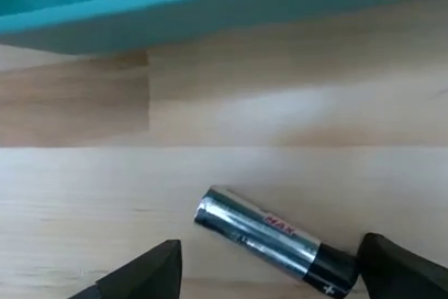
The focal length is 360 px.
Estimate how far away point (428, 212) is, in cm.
9.5
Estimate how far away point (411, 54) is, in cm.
8.8
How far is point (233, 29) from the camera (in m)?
0.10
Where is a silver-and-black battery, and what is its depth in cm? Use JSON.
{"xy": [276, 243], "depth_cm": 10.0}
